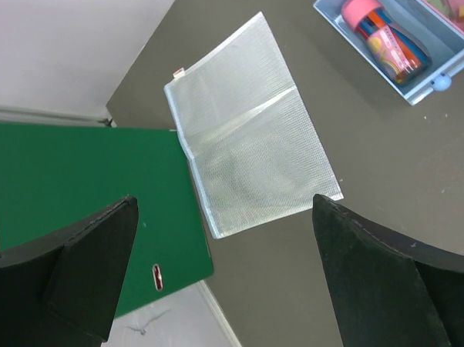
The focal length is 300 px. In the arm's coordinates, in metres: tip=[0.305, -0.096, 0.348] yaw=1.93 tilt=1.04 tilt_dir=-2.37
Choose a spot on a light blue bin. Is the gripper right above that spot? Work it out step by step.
Light blue bin: at (442, 39)
Where the gripper would land: (358, 184)
Error right in the picture ≈ 0.100 m
Error up in the picture ≈ 0.171 m
Picture right, in the arm's axes = (cos(yaw), sin(yaw)) = (cos(1.93), sin(1.93)) = (-0.352, 0.936)
Picture up, in the arm's axes = (-sin(yaw), cos(yaw)) = (-0.936, -0.352)
Move = error right × picture right + error up × picture up = 0.100 × (-0.352, 0.936) + 0.171 × (-0.936, -0.352) = (-0.195, 0.033) m
Target = tip + move = (0.305, -0.096) + (-0.195, 0.033) = (0.110, -0.063) m
Distance to move = √((-0.195)² + 0.033²) = 0.198 m
Lined up (within 0.02 m)? 0.198 ≥ 0.02, so no
